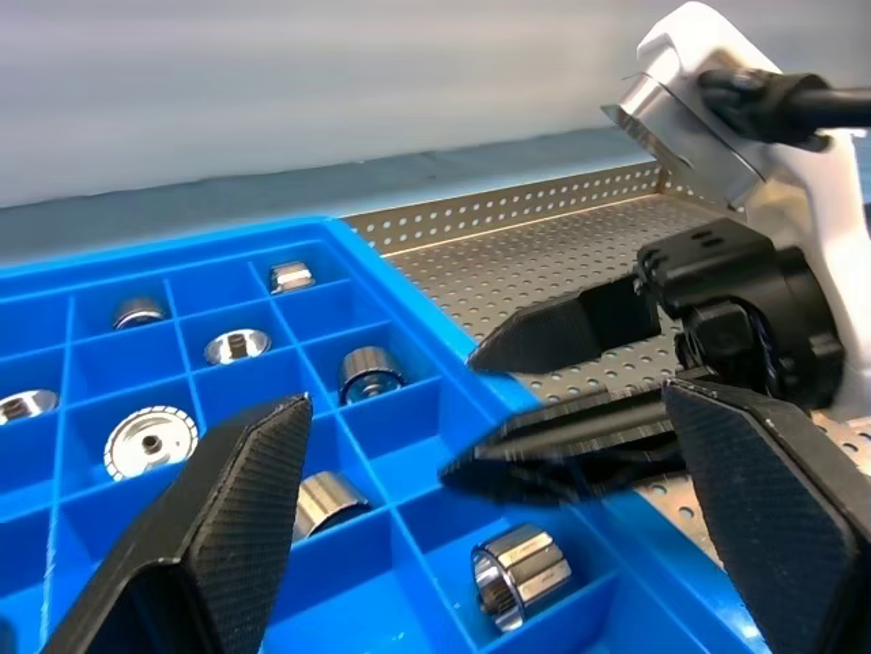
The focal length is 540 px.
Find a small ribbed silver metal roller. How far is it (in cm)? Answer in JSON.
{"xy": [370, 374], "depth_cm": 24.8}
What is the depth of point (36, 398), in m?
0.240
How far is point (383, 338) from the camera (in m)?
0.279
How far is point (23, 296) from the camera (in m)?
0.266
